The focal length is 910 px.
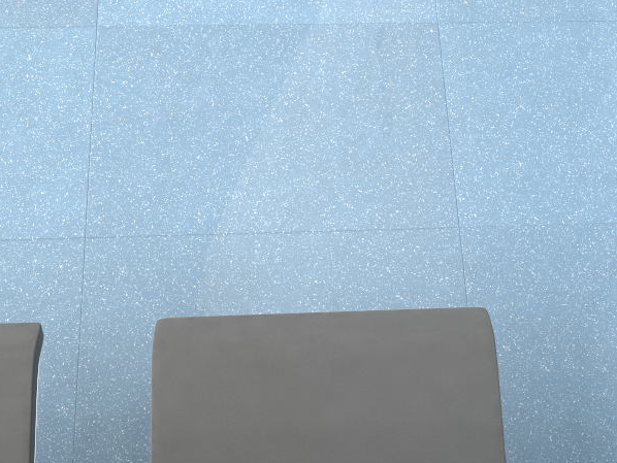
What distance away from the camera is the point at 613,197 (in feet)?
6.09

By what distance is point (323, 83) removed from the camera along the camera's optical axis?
6.43 ft

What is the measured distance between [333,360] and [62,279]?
2.31 ft

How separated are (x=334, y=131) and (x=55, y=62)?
606 mm

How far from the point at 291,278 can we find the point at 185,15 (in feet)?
2.14

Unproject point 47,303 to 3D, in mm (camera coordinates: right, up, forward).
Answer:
(-491, -137, 1756)

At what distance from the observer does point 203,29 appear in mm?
2009

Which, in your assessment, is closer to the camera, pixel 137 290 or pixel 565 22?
pixel 137 290

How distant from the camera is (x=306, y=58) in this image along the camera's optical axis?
1.98 m

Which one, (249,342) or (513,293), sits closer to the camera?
(249,342)

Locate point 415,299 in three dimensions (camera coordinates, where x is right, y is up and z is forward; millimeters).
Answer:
(208, -132, 1765)

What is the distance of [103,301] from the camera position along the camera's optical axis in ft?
5.77

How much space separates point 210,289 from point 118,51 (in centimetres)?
58

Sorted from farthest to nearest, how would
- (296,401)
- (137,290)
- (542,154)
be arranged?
1. (542,154)
2. (137,290)
3. (296,401)

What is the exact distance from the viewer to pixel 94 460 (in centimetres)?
164

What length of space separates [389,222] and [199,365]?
0.66 metres

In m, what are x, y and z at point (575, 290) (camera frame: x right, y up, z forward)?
(0.53, -0.12, 1.78)

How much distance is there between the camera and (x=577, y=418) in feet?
5.49

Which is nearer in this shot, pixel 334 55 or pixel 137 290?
pixel 137 290

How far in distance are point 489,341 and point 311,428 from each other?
286mm

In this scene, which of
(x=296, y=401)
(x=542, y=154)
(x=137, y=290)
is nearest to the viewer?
(x=296, y=401)

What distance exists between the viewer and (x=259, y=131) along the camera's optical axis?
191 centimetres

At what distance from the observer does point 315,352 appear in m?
1.30
